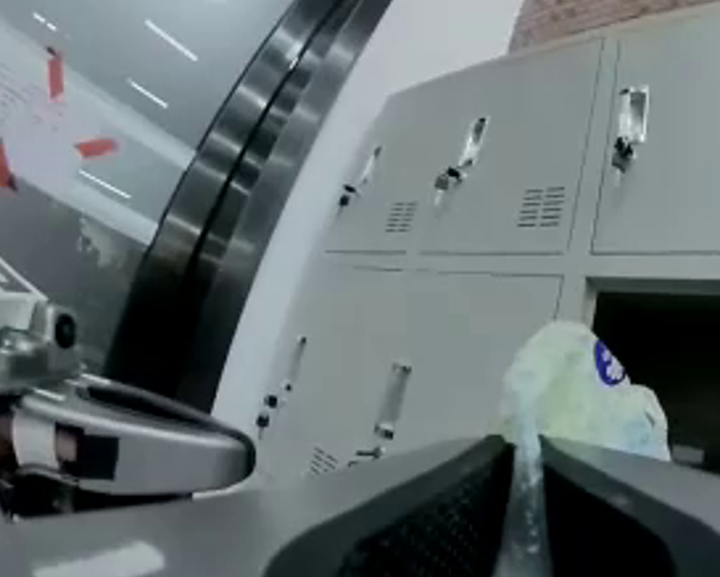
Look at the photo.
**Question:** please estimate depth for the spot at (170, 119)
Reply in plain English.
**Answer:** Measured from the camera, the spot at (170, 119) is 91.8 cm away.

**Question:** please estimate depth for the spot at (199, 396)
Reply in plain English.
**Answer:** Measured from the camera, the spot at (199, 396) is 77.6 cm away.

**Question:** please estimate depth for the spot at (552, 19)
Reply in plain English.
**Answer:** Measured from the camera, the spot at (552, 19) is 117.8 cm away.

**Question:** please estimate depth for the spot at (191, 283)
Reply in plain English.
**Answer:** Measured from the camera, the spot at (191, 283) is 89.3 cm away.

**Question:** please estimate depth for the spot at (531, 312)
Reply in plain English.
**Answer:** Measured from the camera, the spot at (531, 312) is 45.3 cm away.

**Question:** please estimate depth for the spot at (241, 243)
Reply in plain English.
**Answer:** Measured from the camera, the spot at (241, 243) is 81.3 cm away.

